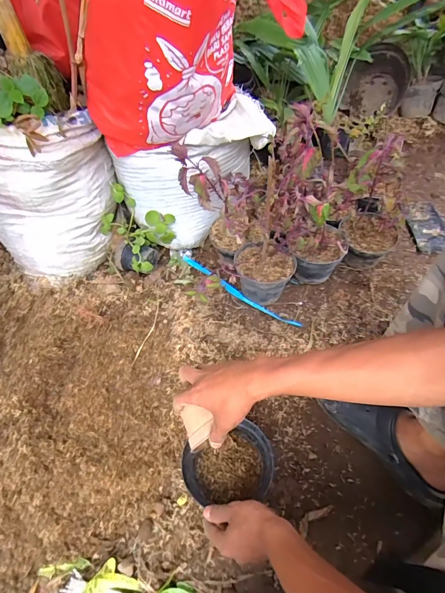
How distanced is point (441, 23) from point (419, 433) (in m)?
1.524

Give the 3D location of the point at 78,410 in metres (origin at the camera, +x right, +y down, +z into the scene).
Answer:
(-0.273, 0.216, 0.623)

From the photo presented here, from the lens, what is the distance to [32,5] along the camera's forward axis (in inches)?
23.96

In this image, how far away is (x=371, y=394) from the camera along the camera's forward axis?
34.7 cm

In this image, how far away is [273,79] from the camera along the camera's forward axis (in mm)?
1206

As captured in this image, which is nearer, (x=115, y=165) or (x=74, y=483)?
(x=74, y=483)

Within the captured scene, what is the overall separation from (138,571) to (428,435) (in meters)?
0.497

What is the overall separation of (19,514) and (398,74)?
1.585 m

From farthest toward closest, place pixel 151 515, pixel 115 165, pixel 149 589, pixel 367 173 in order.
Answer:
pixel 115 165, pixel 367 173, pixel 151 515, pixel 149 589

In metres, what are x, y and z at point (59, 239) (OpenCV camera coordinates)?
(-0.395, -0.138, 0.797)

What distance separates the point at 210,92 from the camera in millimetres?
632

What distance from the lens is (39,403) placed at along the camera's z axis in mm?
593

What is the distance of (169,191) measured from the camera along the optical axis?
80.5 centimetres

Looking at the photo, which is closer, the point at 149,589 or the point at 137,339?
the point at 149,589

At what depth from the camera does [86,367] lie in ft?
2.238

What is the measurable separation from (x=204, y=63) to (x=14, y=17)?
33.2 cm

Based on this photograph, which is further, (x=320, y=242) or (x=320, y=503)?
(x=320, y=242)

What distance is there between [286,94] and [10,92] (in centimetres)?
95.4

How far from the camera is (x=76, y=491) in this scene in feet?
1.876

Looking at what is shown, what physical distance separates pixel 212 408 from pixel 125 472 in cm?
29.0

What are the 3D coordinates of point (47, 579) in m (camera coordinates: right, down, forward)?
(-0.281, 0.455, 0.528)

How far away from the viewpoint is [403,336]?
1.119 ft

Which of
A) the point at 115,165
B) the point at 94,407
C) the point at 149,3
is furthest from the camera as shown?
the point at 115,165
